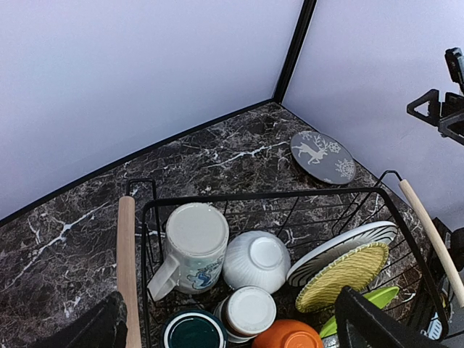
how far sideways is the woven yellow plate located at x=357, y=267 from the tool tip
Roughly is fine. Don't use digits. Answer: eight inches to the right
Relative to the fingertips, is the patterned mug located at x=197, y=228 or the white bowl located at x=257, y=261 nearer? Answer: the patterned mug
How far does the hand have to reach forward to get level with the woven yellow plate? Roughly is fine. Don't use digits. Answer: eight inches
